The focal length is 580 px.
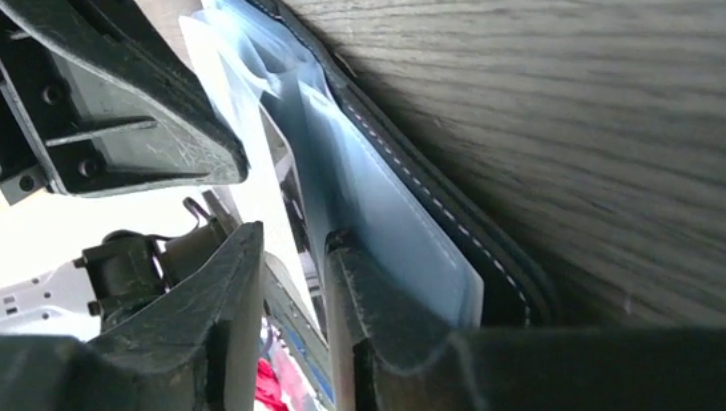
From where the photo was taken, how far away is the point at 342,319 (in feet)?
0.31

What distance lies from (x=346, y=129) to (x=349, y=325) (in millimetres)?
43

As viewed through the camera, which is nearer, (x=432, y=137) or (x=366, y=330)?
(x=366, y=330)

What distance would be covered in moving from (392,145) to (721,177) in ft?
0.19

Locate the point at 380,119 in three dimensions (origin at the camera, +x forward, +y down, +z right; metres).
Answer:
(0.109, -0.016, 0.003)

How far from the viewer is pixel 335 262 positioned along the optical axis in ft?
0.38

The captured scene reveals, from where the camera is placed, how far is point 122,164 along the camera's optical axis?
204 millimetres

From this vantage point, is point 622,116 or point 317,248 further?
point 317,248

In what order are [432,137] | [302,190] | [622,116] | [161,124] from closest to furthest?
[622,116] < [432,137] < [302,190] < [161,124]

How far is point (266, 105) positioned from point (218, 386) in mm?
78

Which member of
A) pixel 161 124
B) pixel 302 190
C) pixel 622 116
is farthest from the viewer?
pixel 161 124

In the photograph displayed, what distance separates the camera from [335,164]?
0.12 metres

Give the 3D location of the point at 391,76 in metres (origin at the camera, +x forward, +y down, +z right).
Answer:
(0.105, -0.024, 0.005)

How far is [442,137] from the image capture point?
9.8cm

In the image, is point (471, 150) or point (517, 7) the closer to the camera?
point (517, 7)

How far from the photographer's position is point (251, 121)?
0.15 metres

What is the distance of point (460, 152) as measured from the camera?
0.310 feet

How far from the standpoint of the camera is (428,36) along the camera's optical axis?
3.44 inches

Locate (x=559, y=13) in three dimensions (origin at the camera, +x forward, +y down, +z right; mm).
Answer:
(62, -20, 21)

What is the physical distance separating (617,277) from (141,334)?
0.200 ft

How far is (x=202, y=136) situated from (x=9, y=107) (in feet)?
0.26

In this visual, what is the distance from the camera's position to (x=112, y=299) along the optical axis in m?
0.49

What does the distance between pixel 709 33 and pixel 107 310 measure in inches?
20.49
